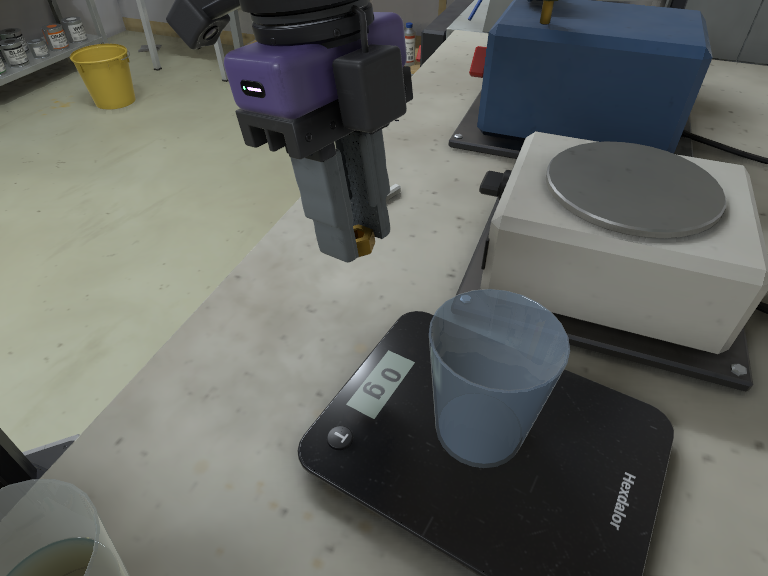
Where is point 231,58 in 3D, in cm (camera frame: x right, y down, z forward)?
(-7.7, -11.6, 26.6)

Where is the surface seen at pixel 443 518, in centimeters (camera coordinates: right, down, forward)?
(3.6, 14.0, 32.2)

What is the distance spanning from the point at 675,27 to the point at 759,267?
0.373 meters

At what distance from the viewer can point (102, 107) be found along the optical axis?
2857 millimetres

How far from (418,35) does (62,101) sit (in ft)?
6.730

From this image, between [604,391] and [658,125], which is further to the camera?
[658,125]

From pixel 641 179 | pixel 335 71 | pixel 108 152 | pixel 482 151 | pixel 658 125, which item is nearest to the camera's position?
pixel 335 71

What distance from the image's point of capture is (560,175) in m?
0.444

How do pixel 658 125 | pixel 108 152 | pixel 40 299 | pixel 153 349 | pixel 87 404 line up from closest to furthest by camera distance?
pixel 658 125, pixel 87 404, pixel 153 349, pixel 40 299, pixel 108 152

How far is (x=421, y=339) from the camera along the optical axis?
16.90 inches

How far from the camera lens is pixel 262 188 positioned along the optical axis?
2272mm

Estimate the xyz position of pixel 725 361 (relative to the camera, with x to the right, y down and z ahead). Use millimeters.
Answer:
(271, 58, 419)

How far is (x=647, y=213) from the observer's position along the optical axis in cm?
40.3

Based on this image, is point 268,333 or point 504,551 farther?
point 268,333

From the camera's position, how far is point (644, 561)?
30.4 cm

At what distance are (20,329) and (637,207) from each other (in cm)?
184.8

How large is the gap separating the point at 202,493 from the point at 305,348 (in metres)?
0.138

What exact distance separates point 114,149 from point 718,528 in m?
2.784

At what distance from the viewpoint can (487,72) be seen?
647 mm

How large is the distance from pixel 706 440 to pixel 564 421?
10.7cm

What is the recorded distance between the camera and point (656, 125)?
611 millimetres

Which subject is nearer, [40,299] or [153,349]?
[153,349]

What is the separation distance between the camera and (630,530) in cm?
31.6
